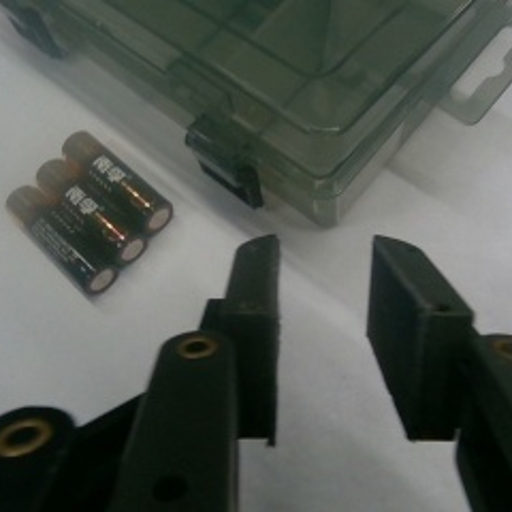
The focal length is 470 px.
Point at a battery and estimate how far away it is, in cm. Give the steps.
Pixel: (82, 261)
Endpoints: (46, 253), (72, 227)
Size in pixels = √((72 − 46)² + (253 − 227)²) = 37 px
Physical size ≈ 1.2 cm
Depth = focal length × physical size ÷ size in pixels = 470 × 1.2 ÷ 37 = 15.2 cm
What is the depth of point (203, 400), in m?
0.060
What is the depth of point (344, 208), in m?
0.154
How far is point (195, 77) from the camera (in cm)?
12.7
